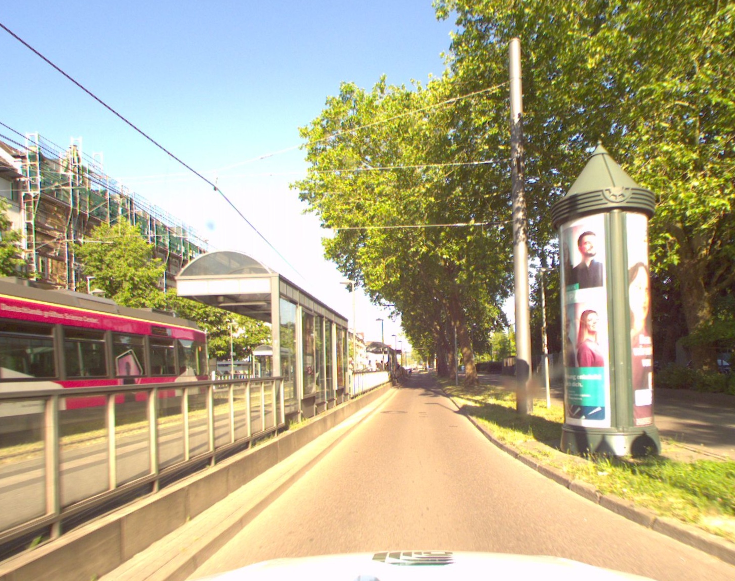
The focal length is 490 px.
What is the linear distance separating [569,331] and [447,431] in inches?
193

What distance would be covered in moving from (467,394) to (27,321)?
19743mm

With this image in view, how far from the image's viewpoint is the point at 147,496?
13.5ft

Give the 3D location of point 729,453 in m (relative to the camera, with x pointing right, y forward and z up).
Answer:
(5.58, 6.87, -2.44)

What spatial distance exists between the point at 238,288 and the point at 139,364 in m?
7.52

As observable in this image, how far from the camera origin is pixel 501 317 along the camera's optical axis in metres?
57.6

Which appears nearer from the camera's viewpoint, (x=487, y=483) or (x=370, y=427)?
(x=487, y=483)

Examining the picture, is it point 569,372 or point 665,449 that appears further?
point 569,372

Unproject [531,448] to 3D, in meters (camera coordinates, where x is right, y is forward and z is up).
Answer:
(3.05, 8.58, -2.85)

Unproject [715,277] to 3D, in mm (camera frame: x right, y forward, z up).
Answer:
(11339, 15338, 460)

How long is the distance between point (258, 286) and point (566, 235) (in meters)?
5.46

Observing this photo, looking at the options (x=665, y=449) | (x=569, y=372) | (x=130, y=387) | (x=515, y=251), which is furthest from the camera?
(x=515, y=251)

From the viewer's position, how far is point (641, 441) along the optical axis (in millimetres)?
6647

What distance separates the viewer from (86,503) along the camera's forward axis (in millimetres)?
3464

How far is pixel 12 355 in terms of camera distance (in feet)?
34.1

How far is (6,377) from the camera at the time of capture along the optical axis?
10.1m

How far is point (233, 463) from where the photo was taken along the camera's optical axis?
5.74 metres

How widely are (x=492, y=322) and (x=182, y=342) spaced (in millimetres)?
42279

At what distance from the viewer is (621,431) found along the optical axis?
7344 millimetres

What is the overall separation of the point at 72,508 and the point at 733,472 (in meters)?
6.93

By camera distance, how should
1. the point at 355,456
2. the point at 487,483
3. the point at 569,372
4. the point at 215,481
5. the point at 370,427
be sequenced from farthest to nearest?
1. the point at 370,427
2. the point at 355,456
3. the point at 569,372
4. the point at 487,483
5. the point at 215,481

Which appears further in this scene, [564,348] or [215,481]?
[564,348]

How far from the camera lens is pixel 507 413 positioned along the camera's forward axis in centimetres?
1478
